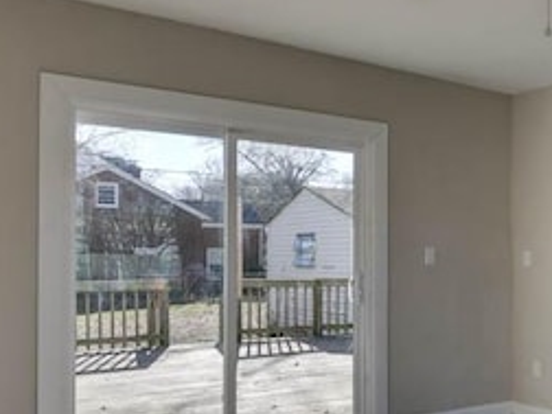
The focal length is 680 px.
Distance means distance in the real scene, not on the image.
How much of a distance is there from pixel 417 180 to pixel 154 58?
1.92 m

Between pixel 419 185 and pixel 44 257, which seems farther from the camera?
pixel 419 185

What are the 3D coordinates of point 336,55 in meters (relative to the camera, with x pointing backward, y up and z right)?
(-4.51, 0.98, 0.42)

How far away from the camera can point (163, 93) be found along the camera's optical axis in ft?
13.1

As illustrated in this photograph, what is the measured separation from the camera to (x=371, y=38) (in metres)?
4.10

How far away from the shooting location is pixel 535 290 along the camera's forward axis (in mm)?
4904

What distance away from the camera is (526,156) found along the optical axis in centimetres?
508

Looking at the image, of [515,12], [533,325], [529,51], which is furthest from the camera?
[533,325]

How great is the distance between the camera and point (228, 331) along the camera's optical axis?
13.6 feet

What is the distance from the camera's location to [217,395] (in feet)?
13.5

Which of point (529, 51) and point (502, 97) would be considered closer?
point (529, 51)

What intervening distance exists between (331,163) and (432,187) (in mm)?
810

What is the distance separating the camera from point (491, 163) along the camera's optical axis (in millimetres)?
5110

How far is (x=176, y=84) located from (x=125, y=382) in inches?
66.8

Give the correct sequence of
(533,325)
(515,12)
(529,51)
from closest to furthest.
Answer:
(515,12), (529,51), (533,325)

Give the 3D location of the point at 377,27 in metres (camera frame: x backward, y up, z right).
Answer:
(-3.90, 1.02, 0.60)

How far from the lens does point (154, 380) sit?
4.01m

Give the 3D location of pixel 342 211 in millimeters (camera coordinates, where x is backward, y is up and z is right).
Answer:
(-4569, -33, 465)

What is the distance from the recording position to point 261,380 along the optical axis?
4.26m

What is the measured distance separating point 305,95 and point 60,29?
143cm

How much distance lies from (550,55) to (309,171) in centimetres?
172

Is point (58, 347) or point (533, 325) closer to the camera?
point (58, 347)

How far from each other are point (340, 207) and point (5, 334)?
6.87 feet
